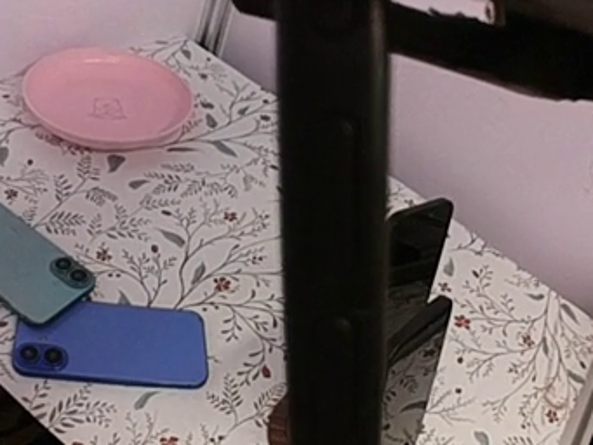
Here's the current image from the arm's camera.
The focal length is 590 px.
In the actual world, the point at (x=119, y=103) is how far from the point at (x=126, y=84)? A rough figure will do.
4 cm.
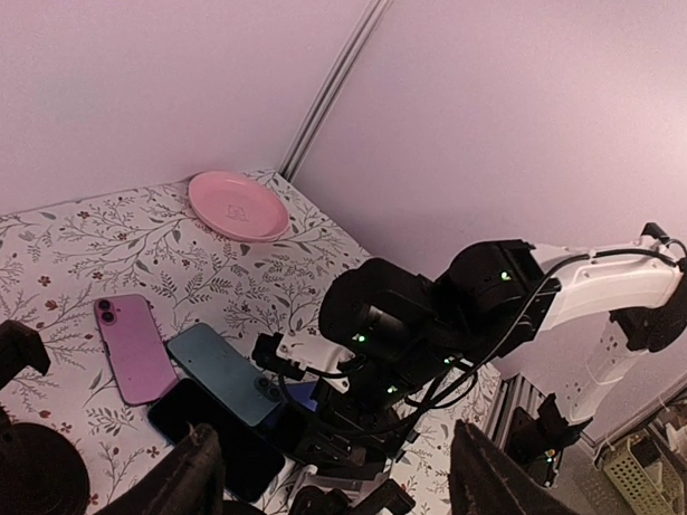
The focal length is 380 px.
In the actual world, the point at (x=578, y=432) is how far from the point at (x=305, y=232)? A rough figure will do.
62 cm.
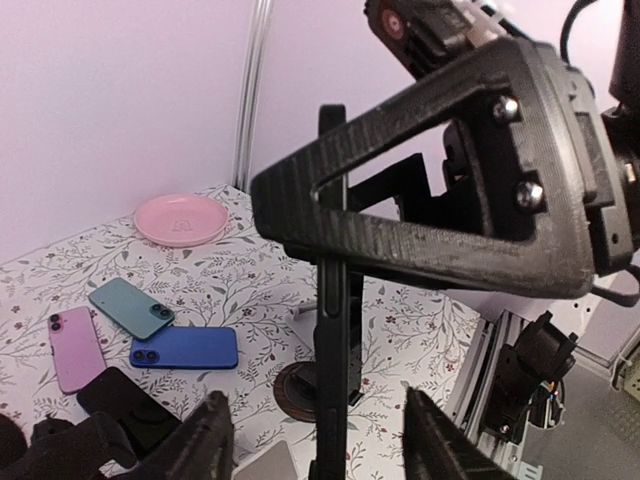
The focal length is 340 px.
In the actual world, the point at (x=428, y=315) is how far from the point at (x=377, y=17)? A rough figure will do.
53 cm.
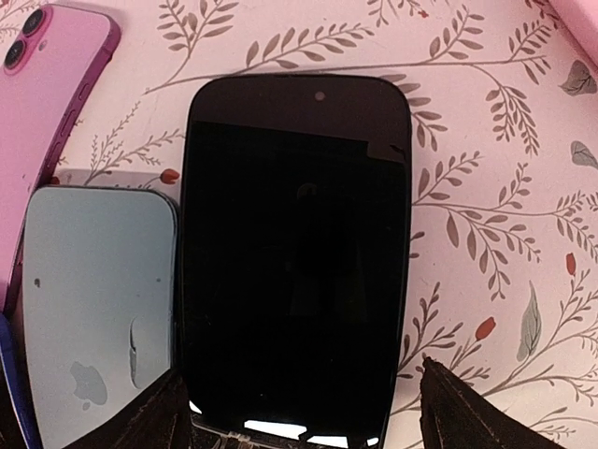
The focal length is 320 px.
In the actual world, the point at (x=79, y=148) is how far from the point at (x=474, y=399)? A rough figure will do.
16 cm.
